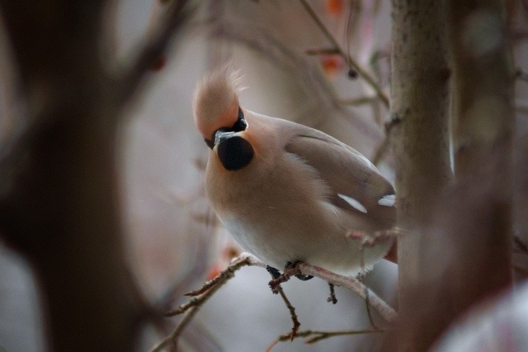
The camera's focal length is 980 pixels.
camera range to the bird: 54.8 cm
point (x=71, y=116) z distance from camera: 34.1 cm
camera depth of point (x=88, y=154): 34.0 cm
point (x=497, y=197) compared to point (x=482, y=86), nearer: point (x=497, y=197)
